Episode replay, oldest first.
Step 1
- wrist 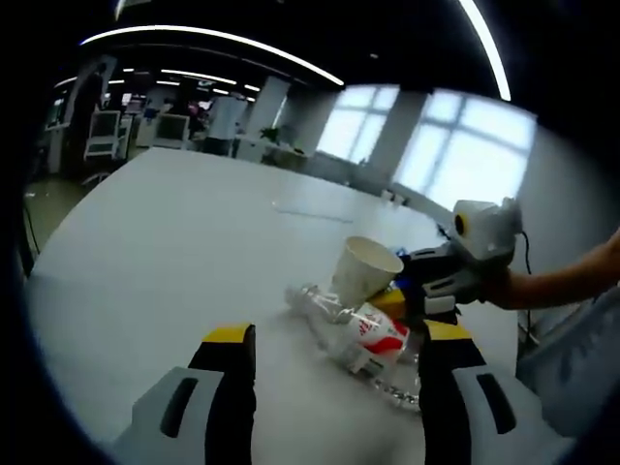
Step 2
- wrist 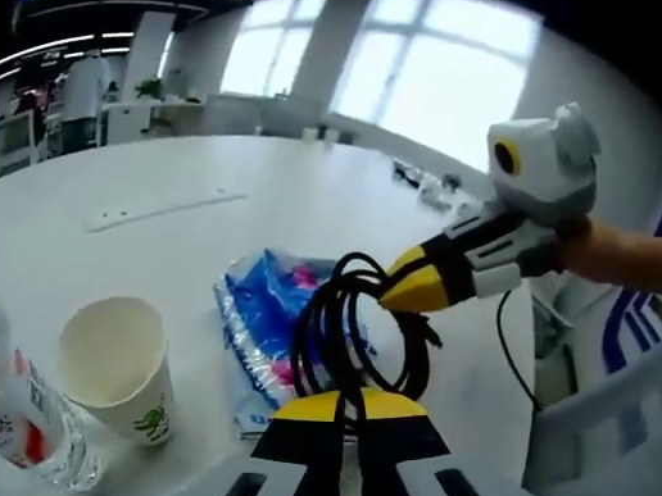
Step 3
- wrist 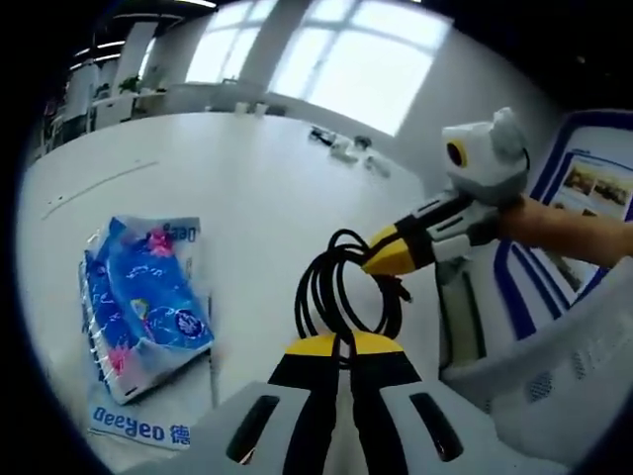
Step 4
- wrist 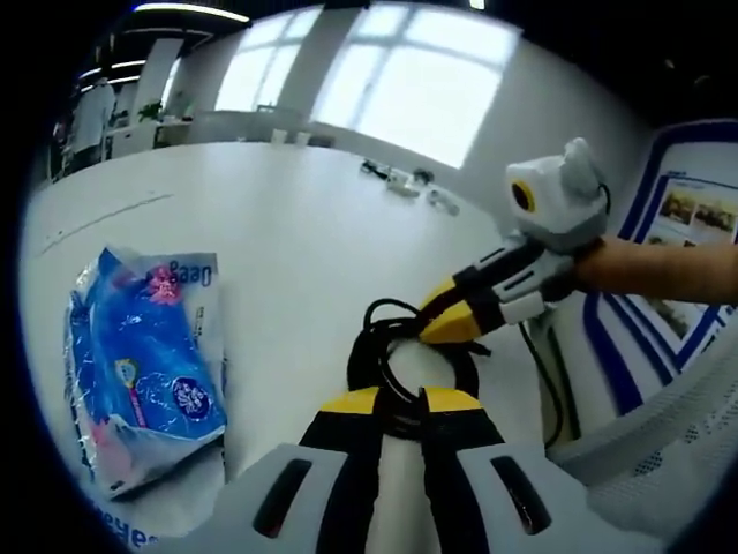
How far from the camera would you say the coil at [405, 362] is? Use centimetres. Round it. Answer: 18 cm
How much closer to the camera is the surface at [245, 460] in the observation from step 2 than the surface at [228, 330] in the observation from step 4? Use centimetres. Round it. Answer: 9 cm
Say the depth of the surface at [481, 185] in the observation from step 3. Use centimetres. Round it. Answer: 14 cm
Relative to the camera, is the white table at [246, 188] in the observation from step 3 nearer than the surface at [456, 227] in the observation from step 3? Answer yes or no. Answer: no
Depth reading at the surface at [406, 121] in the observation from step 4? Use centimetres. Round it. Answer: 191 cm
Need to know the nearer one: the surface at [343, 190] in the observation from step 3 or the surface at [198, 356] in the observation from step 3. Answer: the surface at [198, 356] in the observation from step 3
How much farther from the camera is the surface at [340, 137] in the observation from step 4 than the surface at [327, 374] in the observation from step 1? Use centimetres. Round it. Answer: 201 cm
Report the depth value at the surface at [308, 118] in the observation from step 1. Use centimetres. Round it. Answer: 472 cm
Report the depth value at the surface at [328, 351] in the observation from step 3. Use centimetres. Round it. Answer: 9 cm
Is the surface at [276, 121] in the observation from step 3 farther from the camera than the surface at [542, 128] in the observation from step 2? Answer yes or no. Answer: yes
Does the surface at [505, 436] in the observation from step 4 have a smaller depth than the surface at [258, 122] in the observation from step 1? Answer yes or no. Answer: yes
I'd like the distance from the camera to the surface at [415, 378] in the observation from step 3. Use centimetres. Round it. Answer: 6 cm
